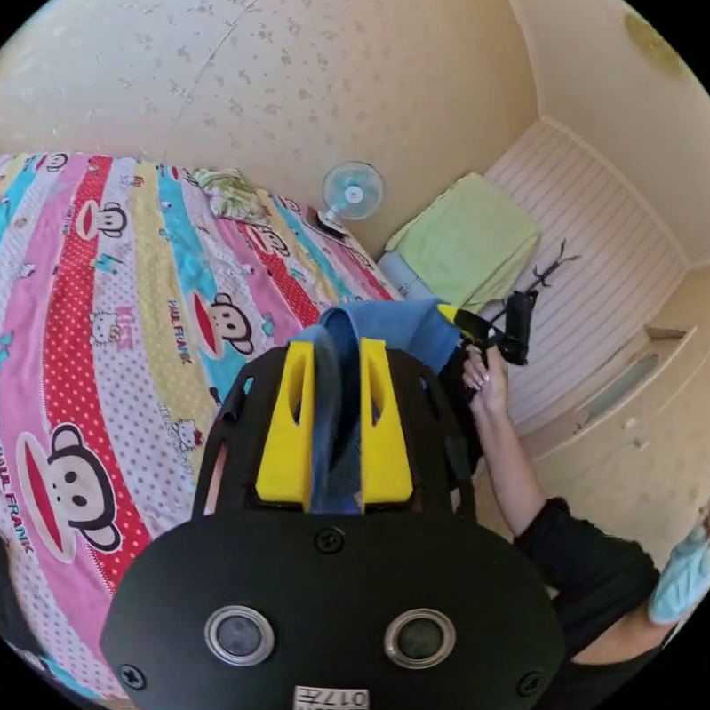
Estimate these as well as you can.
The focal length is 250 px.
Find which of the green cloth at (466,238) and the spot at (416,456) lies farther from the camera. the green cloth at (466,238)
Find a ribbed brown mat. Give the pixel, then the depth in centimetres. not found
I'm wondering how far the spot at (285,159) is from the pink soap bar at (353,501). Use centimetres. pink soap bar not found
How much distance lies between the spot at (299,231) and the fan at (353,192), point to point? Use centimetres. about 38.3 centimetres
